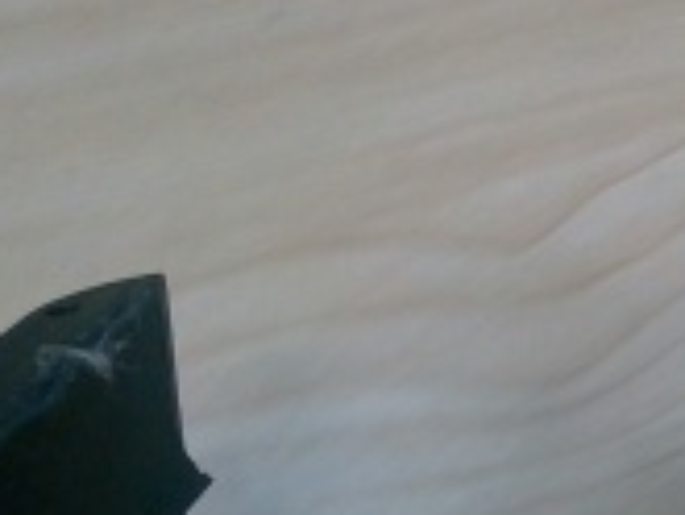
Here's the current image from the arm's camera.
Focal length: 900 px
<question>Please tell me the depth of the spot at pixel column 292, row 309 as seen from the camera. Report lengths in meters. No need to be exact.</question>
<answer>~0.15 m</answer>
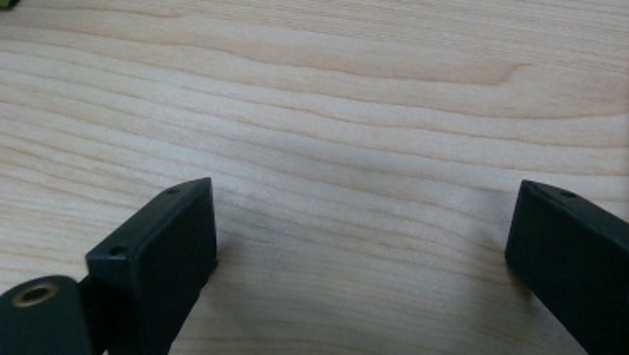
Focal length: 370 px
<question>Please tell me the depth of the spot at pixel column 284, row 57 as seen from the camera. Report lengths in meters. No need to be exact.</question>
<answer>~0.14 m</answer>
